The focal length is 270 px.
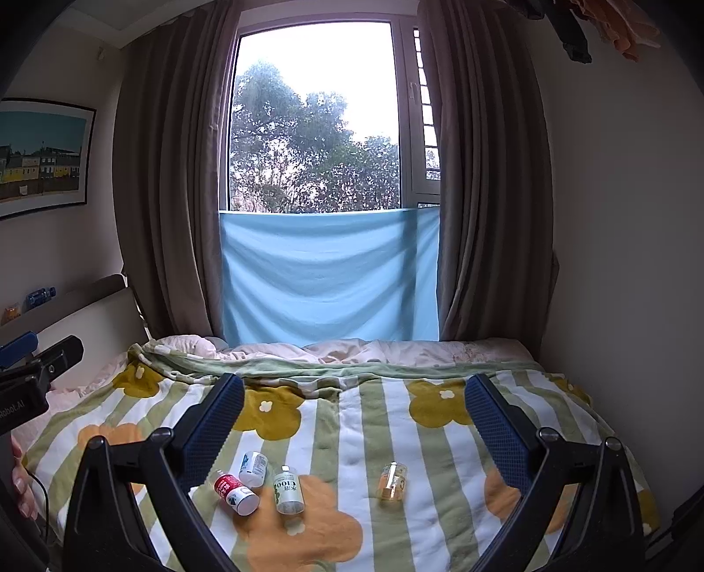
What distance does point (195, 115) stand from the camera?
0.75 metres

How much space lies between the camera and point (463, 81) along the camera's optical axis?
718 mm

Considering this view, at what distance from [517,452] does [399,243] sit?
121.6cm

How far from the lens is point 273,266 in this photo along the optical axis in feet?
4.06

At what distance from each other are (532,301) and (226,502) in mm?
1442

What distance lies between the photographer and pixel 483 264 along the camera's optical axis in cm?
107.9

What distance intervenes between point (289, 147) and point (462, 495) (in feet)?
4.59

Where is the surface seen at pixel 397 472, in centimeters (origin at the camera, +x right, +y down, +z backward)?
(10.0, 38.6, -50.8)

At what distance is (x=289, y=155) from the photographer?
108.8cm

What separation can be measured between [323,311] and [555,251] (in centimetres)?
116.6

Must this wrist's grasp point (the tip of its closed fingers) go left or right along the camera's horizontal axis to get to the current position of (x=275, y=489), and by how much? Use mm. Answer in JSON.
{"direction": "left", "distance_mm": 169}

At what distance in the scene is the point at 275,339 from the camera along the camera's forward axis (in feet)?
4.38

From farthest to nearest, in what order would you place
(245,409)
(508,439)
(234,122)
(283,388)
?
(234,122) > (283,388) > (245,409) > (508,439)

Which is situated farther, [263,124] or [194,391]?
[263,124]

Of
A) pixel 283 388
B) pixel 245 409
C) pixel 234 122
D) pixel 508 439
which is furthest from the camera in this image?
pixel 234 122

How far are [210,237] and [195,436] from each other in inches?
45.64

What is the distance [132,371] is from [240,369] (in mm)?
463

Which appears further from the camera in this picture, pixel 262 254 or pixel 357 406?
pixel 262 254

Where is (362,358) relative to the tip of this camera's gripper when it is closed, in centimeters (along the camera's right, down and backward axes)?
(3.9, 19.2, -88.5)

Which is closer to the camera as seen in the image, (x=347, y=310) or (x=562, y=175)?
(x=562, y=175)

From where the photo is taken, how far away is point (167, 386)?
2.535 ft

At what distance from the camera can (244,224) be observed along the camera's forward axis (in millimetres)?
1166

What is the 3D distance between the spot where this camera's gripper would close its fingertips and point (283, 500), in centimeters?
50.2

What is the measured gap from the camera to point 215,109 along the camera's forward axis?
2.526ft

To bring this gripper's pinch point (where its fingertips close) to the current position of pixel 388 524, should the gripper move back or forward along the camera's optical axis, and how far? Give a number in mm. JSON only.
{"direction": "forward", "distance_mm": 288}

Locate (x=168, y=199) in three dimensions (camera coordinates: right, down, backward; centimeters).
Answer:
(-75.5, -40.7, -87.3)

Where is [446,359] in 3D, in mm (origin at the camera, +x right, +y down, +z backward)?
(382, 248, -1039)
